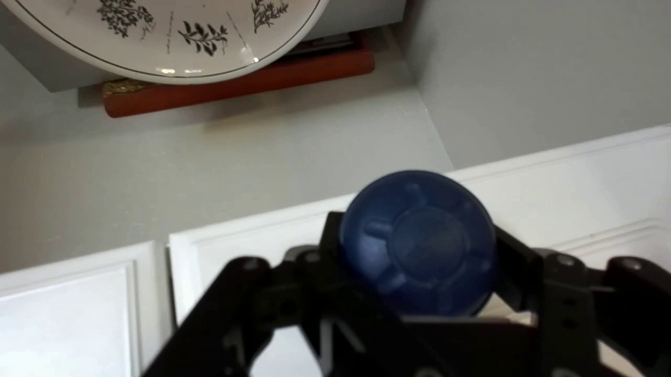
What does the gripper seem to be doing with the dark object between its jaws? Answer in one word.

Holding

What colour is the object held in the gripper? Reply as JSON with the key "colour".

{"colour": "dark blue"}

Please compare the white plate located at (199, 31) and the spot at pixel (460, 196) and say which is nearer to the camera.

the spot at pixel (460, 196)

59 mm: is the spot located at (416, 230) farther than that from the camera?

yes

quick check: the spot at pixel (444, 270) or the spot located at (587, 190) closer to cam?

the spot at pixel (444, 270)

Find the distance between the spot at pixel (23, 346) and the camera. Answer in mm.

164 mm

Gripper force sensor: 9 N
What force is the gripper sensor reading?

9 N

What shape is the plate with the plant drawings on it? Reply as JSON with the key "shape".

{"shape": "round"}

